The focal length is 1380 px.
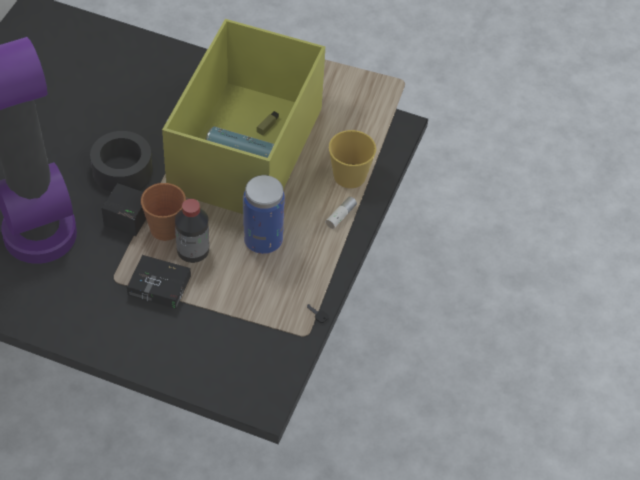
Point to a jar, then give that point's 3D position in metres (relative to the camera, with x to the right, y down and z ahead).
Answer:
(263, 214), at (-0.097, -0.044, 2.378)

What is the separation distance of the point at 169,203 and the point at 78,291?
0.23m

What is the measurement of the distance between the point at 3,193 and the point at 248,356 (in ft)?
1.64

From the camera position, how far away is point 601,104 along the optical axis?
367.1 centimetres

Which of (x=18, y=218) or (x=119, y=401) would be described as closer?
(x=18, y=218)

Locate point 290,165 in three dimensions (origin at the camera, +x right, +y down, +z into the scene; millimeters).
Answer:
(-55, -138, 2566)

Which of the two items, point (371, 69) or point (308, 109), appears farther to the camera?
point (371, 69)

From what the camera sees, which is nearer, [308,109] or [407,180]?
[308,109]

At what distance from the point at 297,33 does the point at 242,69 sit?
113.5 cm

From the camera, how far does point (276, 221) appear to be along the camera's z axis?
2.41m

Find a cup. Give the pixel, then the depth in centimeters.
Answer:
(162,209), 249.8 centimeters

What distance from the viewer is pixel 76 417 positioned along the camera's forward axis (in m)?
3.03

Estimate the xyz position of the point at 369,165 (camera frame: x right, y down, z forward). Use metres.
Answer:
(0.091, -0.137, 2.531)

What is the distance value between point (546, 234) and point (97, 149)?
1297mm

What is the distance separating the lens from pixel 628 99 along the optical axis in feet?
12.10

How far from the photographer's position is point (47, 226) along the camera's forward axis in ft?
7.91

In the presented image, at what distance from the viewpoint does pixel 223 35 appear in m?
2.60

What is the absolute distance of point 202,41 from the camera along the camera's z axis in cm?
374.8

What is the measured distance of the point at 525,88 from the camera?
369.4 centimetres
